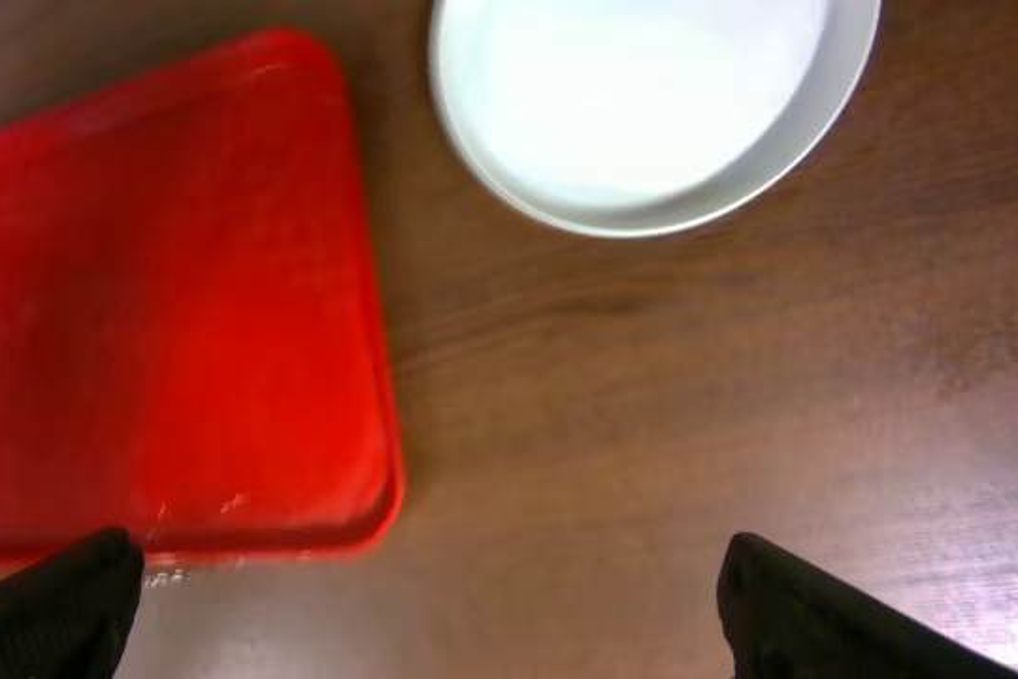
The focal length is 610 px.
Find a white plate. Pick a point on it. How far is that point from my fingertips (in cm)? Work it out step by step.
Where the fingertips would meet: pixel (424, 562), depth ≈ 9.5 cm
White plate: pixel (634, 110), depth ≈ 30.1 cm
Ahead = object depth - fingertip depth = 30.1 - 9.5 = 20.6 cm
Right of the fingertips ≈ 10.3 cm
Down from the fingertips ≈ -14.7 cm
Distance = √(ahead² + right² + down²) = √(20.6² + 10.3² + (-14.7)²) = 27.3 cm
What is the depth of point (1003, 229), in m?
0.258
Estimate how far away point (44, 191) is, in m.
0.428
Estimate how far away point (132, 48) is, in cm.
40.4
